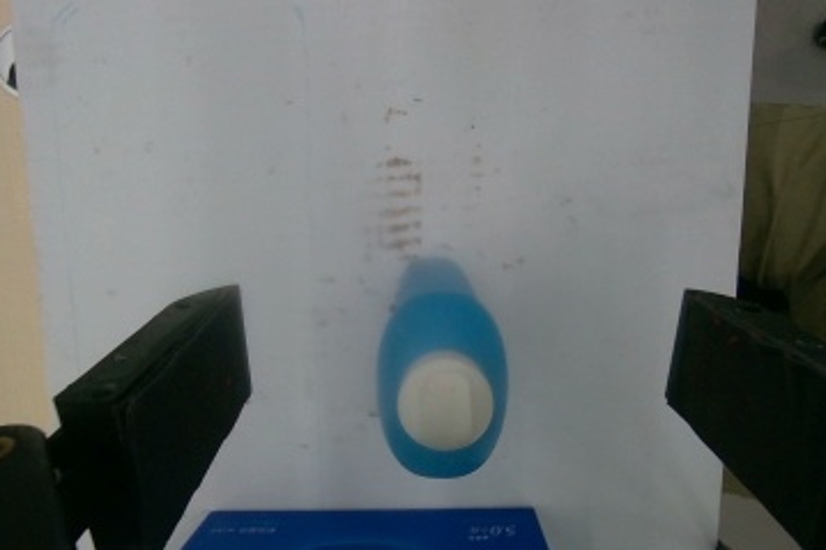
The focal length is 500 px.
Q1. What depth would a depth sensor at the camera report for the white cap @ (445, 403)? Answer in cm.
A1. 16.8 cm

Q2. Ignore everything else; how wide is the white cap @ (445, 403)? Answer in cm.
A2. 3.2 cm

